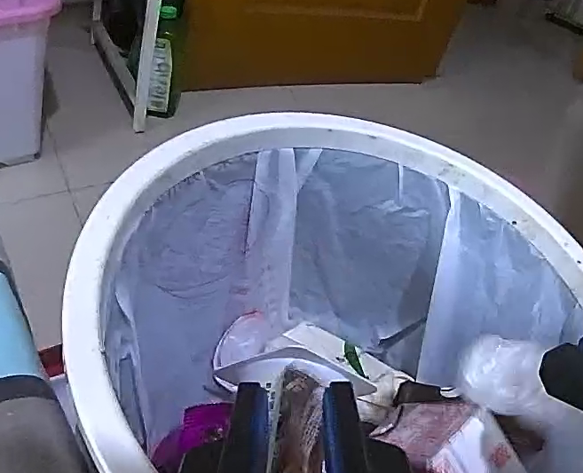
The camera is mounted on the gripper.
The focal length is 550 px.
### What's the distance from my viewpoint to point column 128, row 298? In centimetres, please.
around 20.9 cm

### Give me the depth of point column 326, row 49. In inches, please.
around 51.6 in

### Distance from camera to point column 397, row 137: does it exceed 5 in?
yes

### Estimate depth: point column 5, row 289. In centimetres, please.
around 17.0 cm

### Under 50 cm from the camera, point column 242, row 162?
yes

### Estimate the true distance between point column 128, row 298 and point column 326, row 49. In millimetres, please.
around 1218 mm

